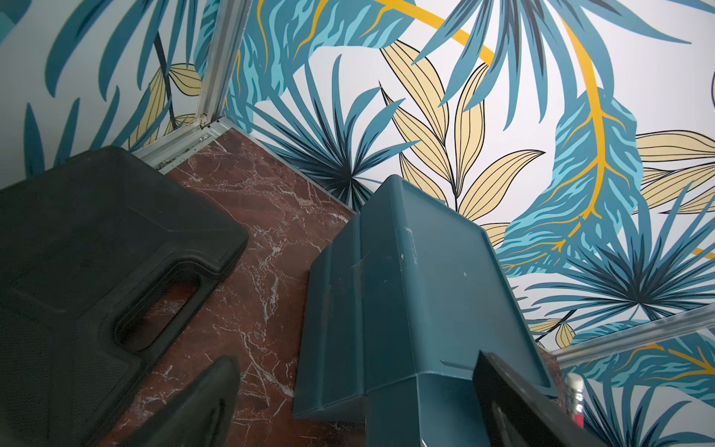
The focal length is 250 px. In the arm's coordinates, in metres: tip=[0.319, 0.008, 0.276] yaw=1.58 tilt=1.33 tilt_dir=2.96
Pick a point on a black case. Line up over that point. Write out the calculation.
Black case: pixel (105, 230)
Where the gripper would land: (213, 435)
Gap right in the image ≈ -0.151 m
Gap up in the image ≈ 0.135 m
Image right, in the arm's axes = (cos(yaw), sin(yaw)) = (cos(1.58), sin(1.58)) = (-0.009, 1.000)
Image up, in the arm's axes = (-sin(yaw), cos(yaw)) = (-1.000, -0.009)
Move = gap right × image right + gap up × image up = -0.151 × (-0.009, 1.000) + 0.135 × (-1.000, -0.009) = (-0.134, -0.152) m
Goal = tip + move = (0.319, 0.008) + (-0.134, -0.152) = (0.185, -0.144) m
Length of the move = √((-0.134)² + (-0.152)²) = 0.203 m
Lined up to begin with (within 0.02 m)? 0.203 ≥ 0.02, so no
